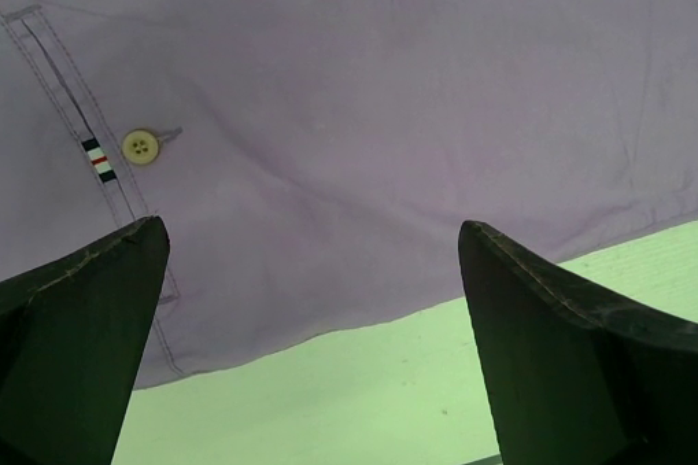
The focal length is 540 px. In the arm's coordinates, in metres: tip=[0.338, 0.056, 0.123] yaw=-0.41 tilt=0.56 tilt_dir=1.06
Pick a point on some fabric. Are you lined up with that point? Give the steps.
Fabric: at (381, 43)
Going straight down, the gripper lands at: (305, 134)
Offset right in the image ≈ 0.034 m
Offset up in the image ≈ 0.041 m
Image right, in the arm's axes = (cos(yaw), sin(yaw)) = (cos(-0.41), sin(-0.41)) = (0.917, -0.399)
Image up, in the arm's axes = (-sin(yaw), cos(yaw)) = (0.399, 0.917)
Move = offset right × image right + offset up × image up = 0.034 × (0.917, -0.399) + 0.041 × (0.399, 0.917) = (0.048, 0.024) m
Goal = tip + move = (0.338, 0.056) + (0.048, 0.024) = (0.386, 0.080) m
Distance to move = √(0.048² + 0.024²) = 0.054 m
Lined up (within 0.02 m)? 0.054 ≥ 0.02, so no
